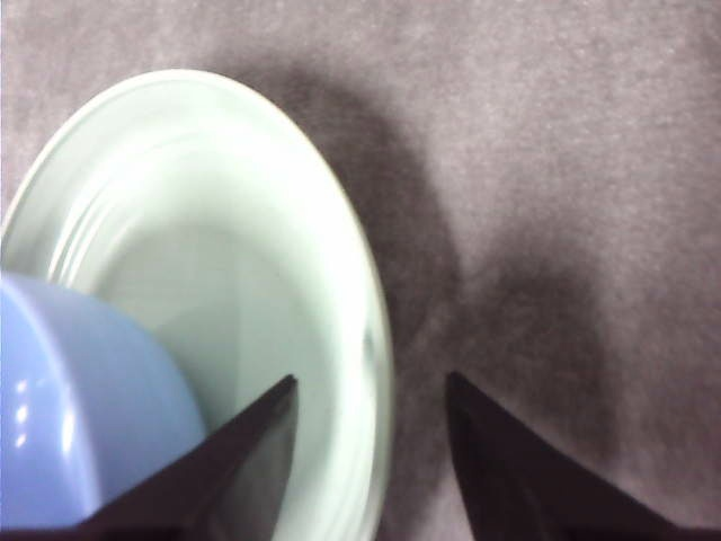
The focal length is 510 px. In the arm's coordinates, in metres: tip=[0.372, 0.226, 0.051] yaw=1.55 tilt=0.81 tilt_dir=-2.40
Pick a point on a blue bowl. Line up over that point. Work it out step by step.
Blue bowl: at (98, 410)
Where the gripper would land: (396, 389)
Offset right in the image ≈ -0.049 m
Offset up in the image ≈ -0.004 m
Image right, in the arm's axes = (cos(yaw), sin(yaw)) = (cos(1.55), sin(1.55)) = (0.021, 1.000)
Image up, in the arm's axes = (-sin(yaw), cos(yaw)) = (-1.000, 0.021)
Move = offset right × image right + offset up × image up = -0.049 × (0.021, 1.000) + (-0.004) × (-1.000, 0.021) = (0.003, -0.049) m
New position = tip + move = (0.372, 0.226) + (0.003, -0.049) = (0.375, 0.177) m
Distance to move = √(0.003² + (-0.049)²) = 0.049 m
Lined up to begin with (within 0.02 m)? 0.049 ≥ 0.02, so no
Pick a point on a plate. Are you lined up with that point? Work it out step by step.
Plate: at (178, 203)
Where the gripper would land: (396, 389)
Offset right in the image ≈ -0.093 m
Offset up in the image ≈ 0.065 m
Image right, in the arm's axes = (cos(yaw), sin(yaw)) = (cos(1.55), sin(1.55)) = (0.021, 1.000)
Image up, in the arm's axes = (-sin(yaw), cos(yaw)) = (-1.000, 0.021)
Move = offset right × image right + offset up × image up = -0.093 × (0.021, 1.000) + 0.065 × (-1.000, 0.021) = (-0.067, -0.092) m
New position = tip + move = (0.372, 0.226) + (-0.067, -0.092) = (0.305, 0.134) m
Distance to move = √((-0.067)² + (-0.092)²) = 0.114 m
Lined up (within 0.02 m)? 0.114 ≥ 0.02, so no
